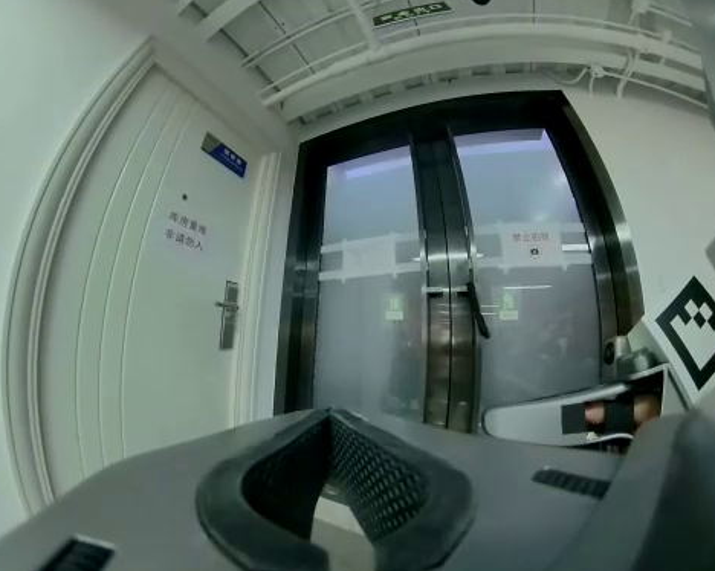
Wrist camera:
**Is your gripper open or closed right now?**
My gripper is open, with a gap between its textured fingers.

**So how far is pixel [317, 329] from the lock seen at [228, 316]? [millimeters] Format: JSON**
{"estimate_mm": 534}

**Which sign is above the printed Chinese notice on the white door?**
A small blue sign is above the printed notice on the white door.

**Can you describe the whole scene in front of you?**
I'm facing an indoor entrance with dark-framed, frosted glass double doors and a white door to their left. Paper notices are stuck to the doors, and white pipes run along the ceiling. Part of a black-and-white square marker is visible on the right.

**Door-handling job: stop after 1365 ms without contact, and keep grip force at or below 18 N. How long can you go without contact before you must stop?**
1365 ms

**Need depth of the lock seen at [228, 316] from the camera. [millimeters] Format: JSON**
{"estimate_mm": 982}

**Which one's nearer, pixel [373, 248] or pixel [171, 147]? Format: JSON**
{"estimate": "pixel [171, 147]"}

